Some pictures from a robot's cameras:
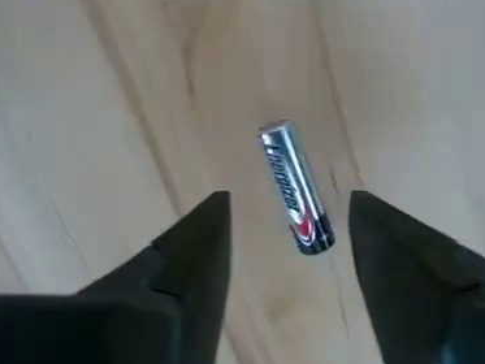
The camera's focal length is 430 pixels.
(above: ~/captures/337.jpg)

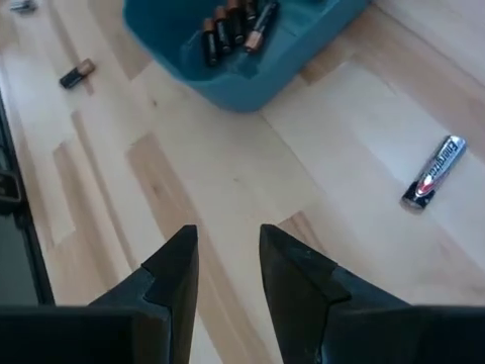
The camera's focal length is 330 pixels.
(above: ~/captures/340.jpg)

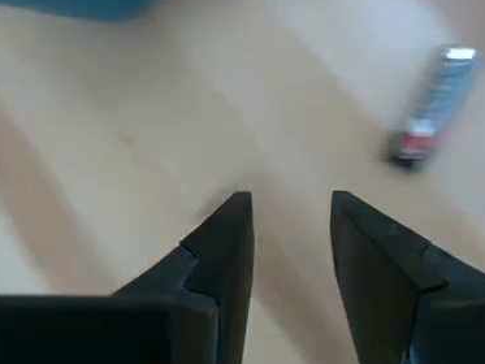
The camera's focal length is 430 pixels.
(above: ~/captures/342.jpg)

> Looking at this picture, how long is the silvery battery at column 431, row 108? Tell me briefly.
That's around 5.2cm.
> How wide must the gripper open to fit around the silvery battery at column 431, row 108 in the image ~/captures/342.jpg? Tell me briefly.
About 1.5cm.
